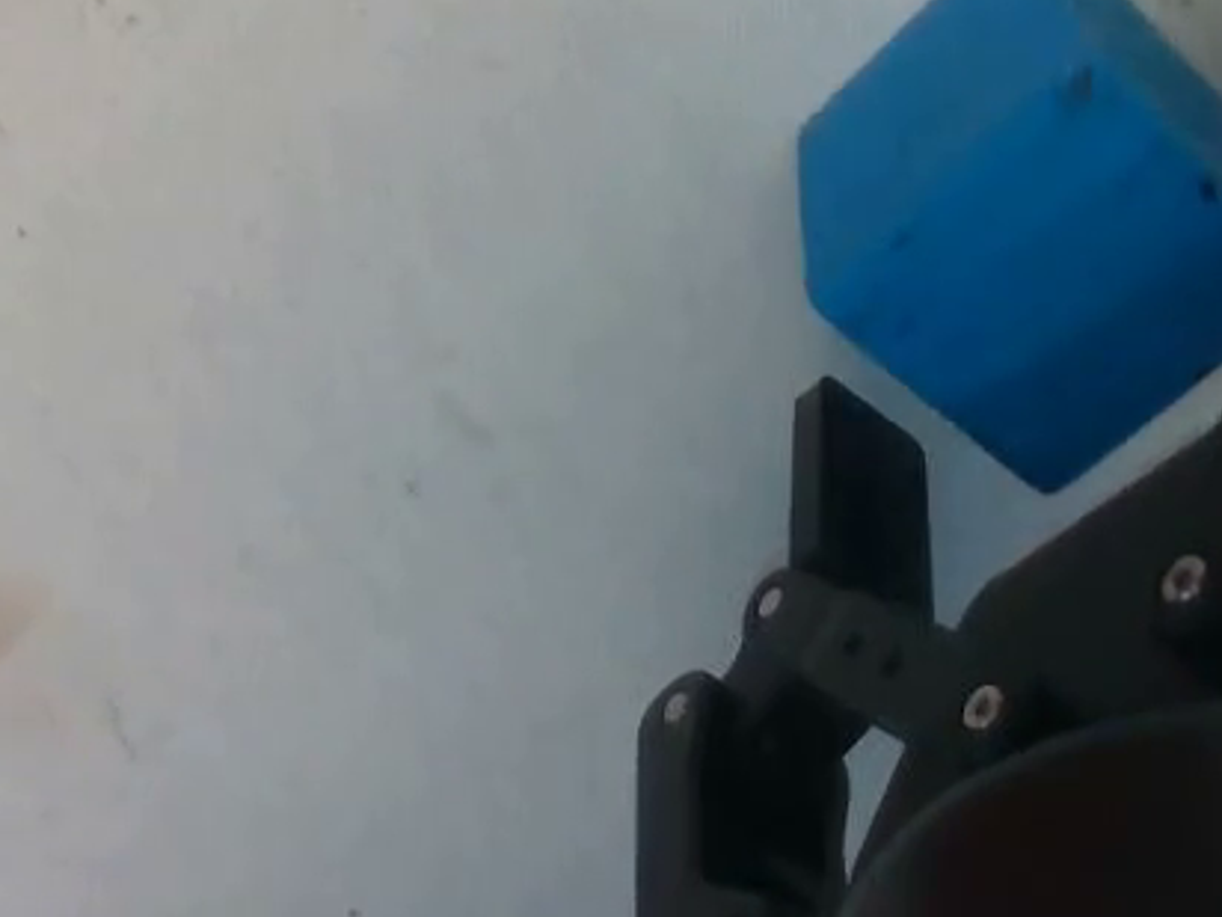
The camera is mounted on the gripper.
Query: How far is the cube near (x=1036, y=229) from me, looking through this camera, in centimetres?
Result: 23.1 cm.
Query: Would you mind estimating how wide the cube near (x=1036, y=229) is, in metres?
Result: 0.067 m.
